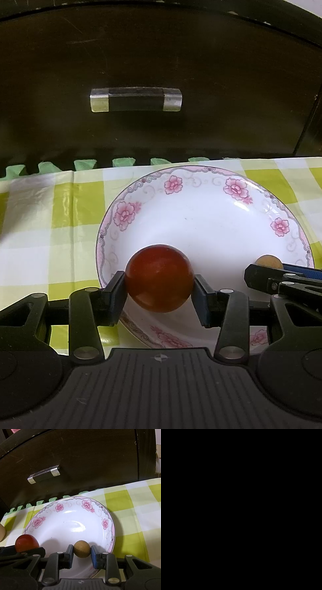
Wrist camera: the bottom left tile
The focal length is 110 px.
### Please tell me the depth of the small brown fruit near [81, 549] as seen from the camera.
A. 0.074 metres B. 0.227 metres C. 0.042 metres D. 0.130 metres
D. 0.130 metres

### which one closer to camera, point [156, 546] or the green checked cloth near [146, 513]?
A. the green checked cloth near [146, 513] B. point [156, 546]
B. point [156, 546]

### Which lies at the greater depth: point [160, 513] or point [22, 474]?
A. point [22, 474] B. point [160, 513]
A. point [22, 474]

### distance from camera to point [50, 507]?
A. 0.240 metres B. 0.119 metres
A. 0.240 metres

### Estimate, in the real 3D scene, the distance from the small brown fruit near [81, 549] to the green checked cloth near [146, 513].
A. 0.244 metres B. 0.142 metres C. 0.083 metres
B. 0.142 metres

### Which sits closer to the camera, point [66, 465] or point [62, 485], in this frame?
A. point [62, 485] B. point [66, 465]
B. point [66, 465]

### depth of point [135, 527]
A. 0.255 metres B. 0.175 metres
B. 0.175 metres

